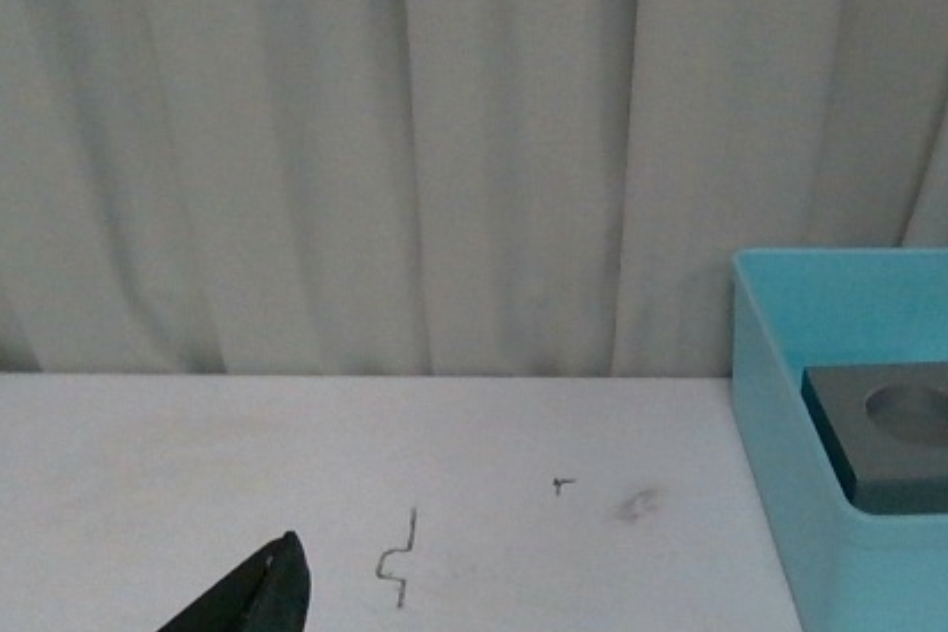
wrist-cam gripper alignment to the box located at <923, 594> ... right by 0.13 m; down by 0.19 m
camera depth of the box located at <923, 594> ... 0.36 m
